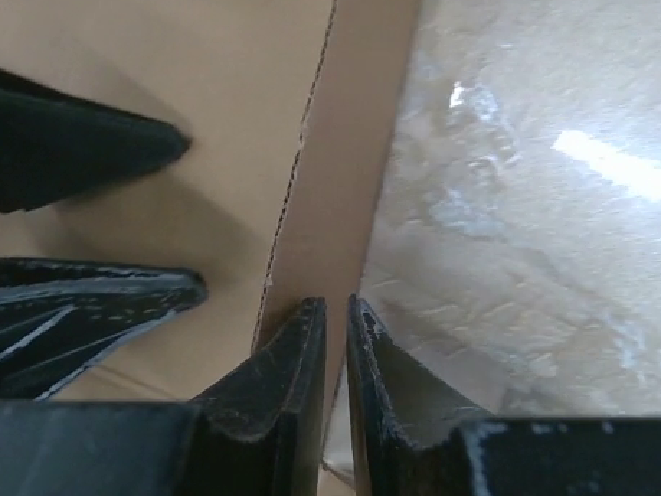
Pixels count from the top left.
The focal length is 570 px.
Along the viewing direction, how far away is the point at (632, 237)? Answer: Around 0.154 meters
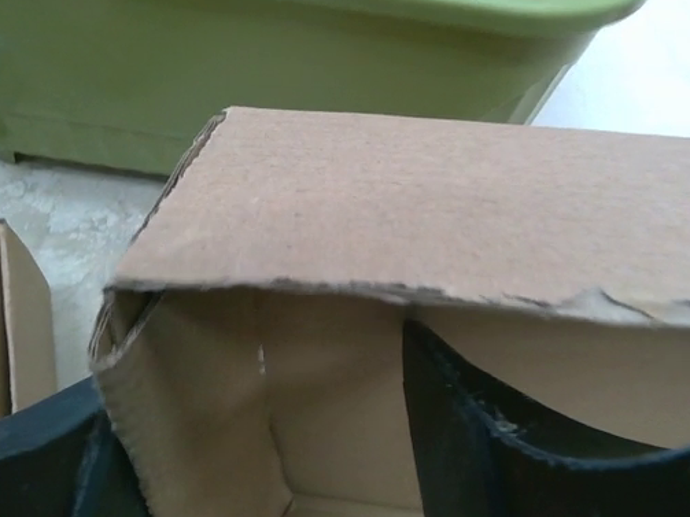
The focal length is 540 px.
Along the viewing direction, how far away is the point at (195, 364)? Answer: Around 0.117 meters
